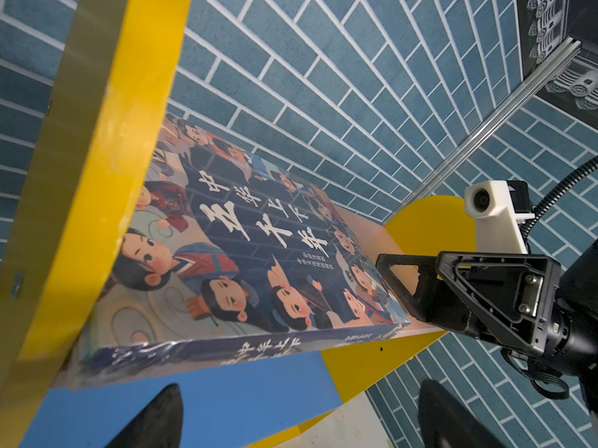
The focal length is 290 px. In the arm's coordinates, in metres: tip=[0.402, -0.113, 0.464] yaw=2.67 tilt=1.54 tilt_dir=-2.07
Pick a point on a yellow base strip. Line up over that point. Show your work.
Yellow base strip: at (121, 54)
Where the gripper would land: (275, 413)
Offset right in the image: about -0.085 m
Offset up in the image: about 0.014 m
Image right, in the arm's axes = (cos(yaw), sin(yaw)) = (cos(2.67), sin(2.67)) = (-0.891, 0.454)
Image up, in the arm's axes = (-sin(yaw), cos(yaw)) = (-0.454, -0.891)
Move = offset right * image right + offset up * image up = -0.085 * (-0.891, 0.454) + 0.014 * (-0.454, -0.891) = (0.069, -0.051) m
Goal = tip + move = (0.402, -0.113) + (0.069, -0.051) = (0.471, -0.164) m
Distance to move = sqrt(0.069^2 + (-0.051)^2) = 0.086 m
Lined up already (within 0.02 m)? 0.086 >= 0.02, so no
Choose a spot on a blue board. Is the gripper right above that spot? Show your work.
Blue board: at (243, 402)
Where the gripper would land: (275, 413)
Offset right in the image: about 0.138 m, ignoring height (the point only appears left of the landing spot because of the viewpoint)
Offset up in the image: about 0.198 m
Image right, in the arm's axes = (cos(yaw), sin(yaw)) = (cos(2.67), sin(2.67)) = (-0.891, 0.454)
Image up, in the arm's axes = (-sin(yaw), cos(yaw)) = (-0.454, -0.891)
Move = offset right * image right + offset up * image up = 0.138 * (-0.891, 0.454) + 0.198 * (-0.454, -0.891) = (-0.213, -0.114) m
Goal = tip + move = (0.402, -0.113) + (-0.213, -0.114) = (0.189, -0.227) m
Distance to move = sqrt((-0.213)^2 + (-0.114)^2) = 0.242 m
Lined up (within 0.02 m)? 0.242 >= 0.02, so no
